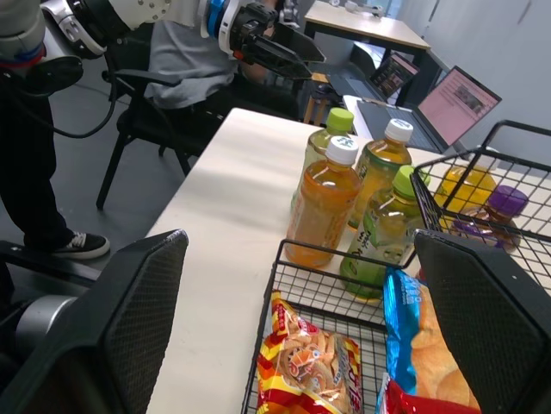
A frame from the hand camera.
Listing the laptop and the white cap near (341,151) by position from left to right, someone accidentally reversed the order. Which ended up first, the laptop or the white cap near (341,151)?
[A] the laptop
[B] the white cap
[A] the laptop
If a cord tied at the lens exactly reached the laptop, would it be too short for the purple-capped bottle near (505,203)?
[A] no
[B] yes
[A] no
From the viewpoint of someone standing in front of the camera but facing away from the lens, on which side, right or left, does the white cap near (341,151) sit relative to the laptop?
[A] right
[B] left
[B] left
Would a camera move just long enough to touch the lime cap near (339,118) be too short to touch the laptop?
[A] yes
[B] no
[A] yes
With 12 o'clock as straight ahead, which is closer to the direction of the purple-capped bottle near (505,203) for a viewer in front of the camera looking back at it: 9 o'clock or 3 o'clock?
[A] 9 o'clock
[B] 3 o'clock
[A] 9 o'clock
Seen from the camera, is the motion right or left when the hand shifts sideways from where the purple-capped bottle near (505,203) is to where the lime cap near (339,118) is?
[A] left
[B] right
[A] left
